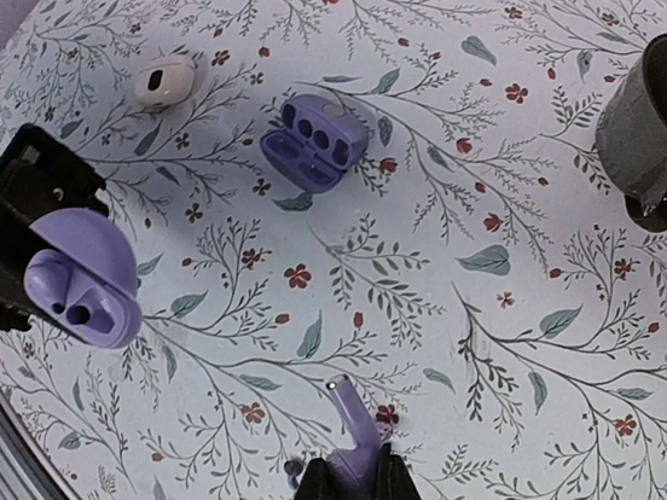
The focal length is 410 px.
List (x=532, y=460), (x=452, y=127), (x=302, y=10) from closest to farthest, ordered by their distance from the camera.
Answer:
(x=532, y=460) < (x=452, y=127) < (x=302, y=10)

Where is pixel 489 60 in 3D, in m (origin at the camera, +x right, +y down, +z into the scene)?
(0.114, -0.141, 0.269)

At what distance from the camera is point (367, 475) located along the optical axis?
0.080 meters

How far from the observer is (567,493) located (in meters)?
0.206

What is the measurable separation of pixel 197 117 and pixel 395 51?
0.530ft

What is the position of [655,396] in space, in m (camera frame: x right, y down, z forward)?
(0.216, 0.098, 0.205)

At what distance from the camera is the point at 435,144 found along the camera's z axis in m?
0.265

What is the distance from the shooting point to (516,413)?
0.735 ft

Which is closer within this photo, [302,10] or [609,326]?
[609,326]

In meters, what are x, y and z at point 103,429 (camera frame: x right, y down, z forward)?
(-0.186, 0.141, 0.274)

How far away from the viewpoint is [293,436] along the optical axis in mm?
247

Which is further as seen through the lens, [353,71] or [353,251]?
[353,71]

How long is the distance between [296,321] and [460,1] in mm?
279

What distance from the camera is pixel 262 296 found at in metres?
0.268

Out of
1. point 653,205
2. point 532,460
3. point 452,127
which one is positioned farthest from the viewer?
point 452,127

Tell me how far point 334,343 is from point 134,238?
175 mm

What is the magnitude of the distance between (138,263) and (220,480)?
17.0 cm

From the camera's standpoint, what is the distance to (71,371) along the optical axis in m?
0.288

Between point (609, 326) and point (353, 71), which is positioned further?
point (353, 71)

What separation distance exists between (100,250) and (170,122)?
9.07 inches

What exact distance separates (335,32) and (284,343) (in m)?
0.238

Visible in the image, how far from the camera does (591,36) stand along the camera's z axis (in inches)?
10.13

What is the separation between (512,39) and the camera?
10.58 inches
